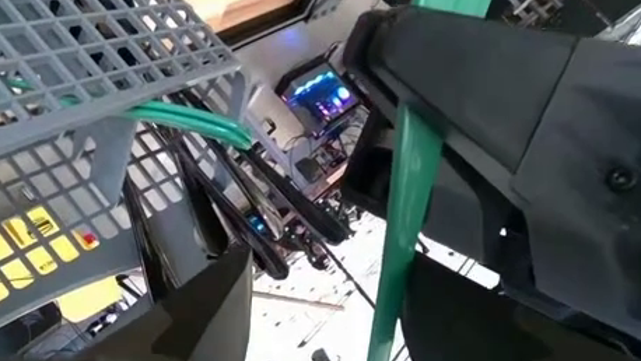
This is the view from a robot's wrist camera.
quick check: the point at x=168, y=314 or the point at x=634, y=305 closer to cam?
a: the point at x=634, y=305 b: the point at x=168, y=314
b
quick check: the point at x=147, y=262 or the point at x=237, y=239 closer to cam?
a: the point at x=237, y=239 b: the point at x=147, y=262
b
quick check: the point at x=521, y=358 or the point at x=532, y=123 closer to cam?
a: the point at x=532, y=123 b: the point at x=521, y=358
b
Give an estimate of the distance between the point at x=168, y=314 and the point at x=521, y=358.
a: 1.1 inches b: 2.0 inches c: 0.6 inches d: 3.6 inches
b
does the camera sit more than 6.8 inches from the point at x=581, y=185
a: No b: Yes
a
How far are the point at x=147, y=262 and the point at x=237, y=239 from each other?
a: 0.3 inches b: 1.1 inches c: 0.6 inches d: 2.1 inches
d
